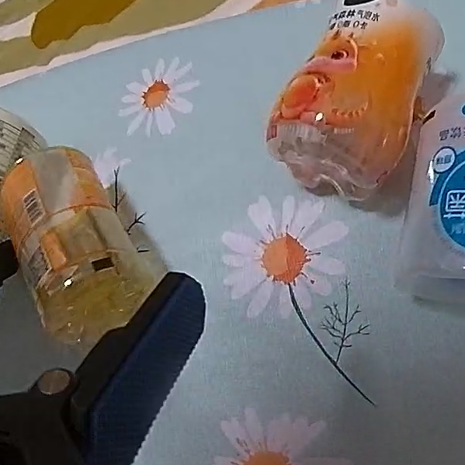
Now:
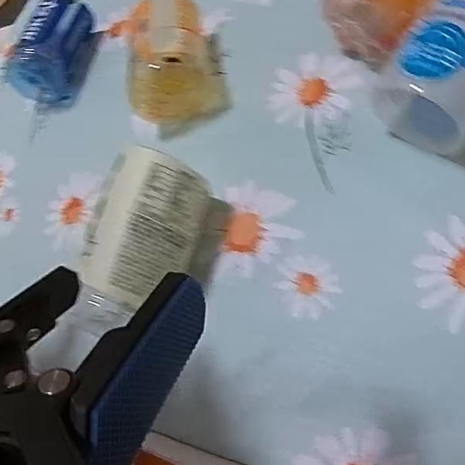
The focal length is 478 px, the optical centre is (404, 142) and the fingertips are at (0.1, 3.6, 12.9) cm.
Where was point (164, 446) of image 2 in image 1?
out of view
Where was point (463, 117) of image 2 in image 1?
out of view
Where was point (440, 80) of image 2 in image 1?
out of view
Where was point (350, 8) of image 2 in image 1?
[314, 138]
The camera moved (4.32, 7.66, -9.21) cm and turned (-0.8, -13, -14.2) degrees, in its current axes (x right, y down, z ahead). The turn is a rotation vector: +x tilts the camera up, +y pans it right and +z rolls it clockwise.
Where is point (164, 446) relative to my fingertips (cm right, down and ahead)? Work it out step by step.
In image 1: out of view, so can't triangulate
Depth by eye: about 19.9 cm
Right of the camera: about -13.2 cm
Down from the camera: about 16.7 cm
Offset = (right, down, depth) - fingertips = (-13.2, 16.7, 19.9) - (0.1, 3.6, 12.9) = (-13.3, 13.1, 7.0) cm
Between the fingers? no
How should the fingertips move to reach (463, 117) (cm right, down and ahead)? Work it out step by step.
In image 1: out of view, so can't triangulate
Depth by eye: about 24.2 cm
Right of the camera = (x - centre x) * depth / focal length = (463 - 404) * 24.2 / 478 = 3.0 cm
Down from the camera = (y - centre y) * depth / focal length = (117 - 142) * 24.2 / 478 = -1.3 cm
Offset = (right, down, depth) - fingertips = (3.0, -1.3, 24.2) - (0.1, 3.6, 12.9) = (2.9, -4.9, 11.3) cm
Between the fingers? no
